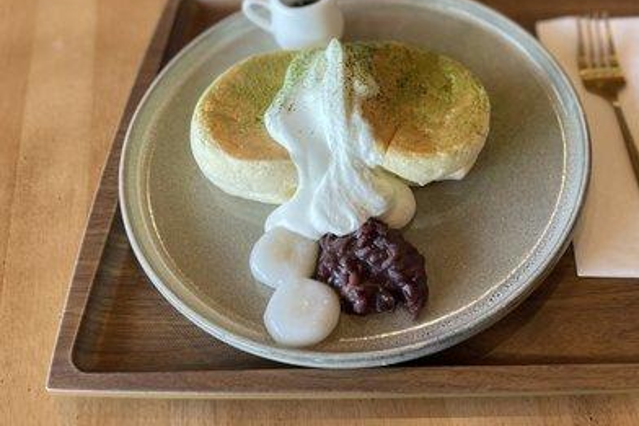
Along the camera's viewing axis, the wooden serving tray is 53 cm out.
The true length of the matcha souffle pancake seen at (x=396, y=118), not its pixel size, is 15 cm.
